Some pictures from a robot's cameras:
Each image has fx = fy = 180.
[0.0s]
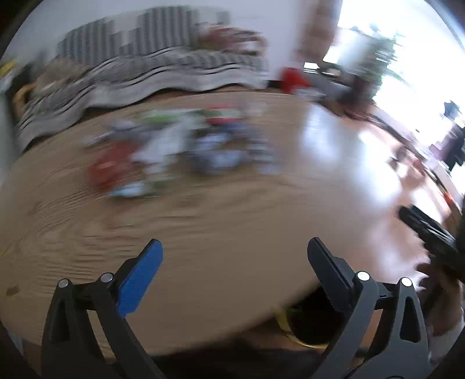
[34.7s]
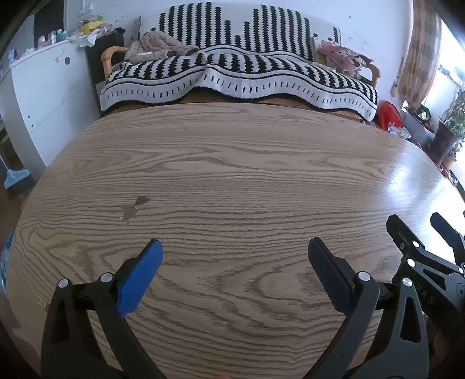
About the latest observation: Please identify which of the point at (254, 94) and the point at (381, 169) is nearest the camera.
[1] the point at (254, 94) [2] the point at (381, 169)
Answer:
[2]
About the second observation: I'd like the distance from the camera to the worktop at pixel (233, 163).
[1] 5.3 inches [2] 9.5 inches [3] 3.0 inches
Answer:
[2]
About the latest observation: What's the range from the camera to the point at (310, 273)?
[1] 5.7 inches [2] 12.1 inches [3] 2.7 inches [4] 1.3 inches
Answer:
[1]
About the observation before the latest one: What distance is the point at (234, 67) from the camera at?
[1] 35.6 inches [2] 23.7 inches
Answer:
[1]
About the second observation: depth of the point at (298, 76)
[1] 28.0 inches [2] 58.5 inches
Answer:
[1]
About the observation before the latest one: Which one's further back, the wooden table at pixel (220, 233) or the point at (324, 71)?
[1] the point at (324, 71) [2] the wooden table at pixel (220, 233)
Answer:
[1]
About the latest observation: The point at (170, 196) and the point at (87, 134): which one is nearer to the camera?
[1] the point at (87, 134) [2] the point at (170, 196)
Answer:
[2]
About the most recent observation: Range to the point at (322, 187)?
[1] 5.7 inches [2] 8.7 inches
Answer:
[2]
